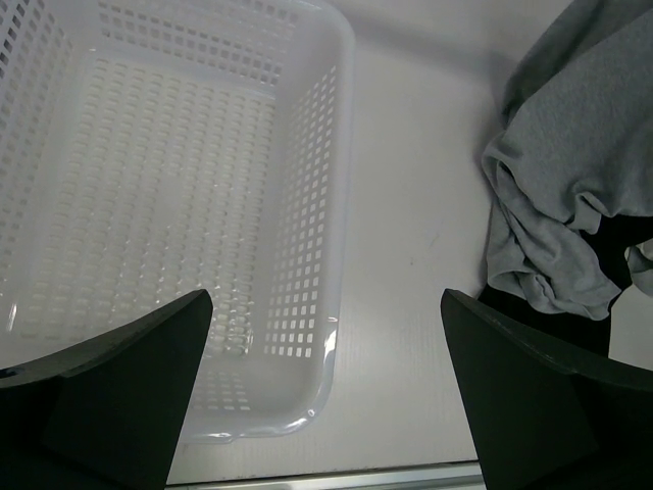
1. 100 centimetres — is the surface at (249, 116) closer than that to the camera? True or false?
True.
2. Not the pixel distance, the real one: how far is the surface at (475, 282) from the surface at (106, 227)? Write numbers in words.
Thirty-eight centimetres.
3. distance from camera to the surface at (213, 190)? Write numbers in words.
Thirty-eight centimetres.
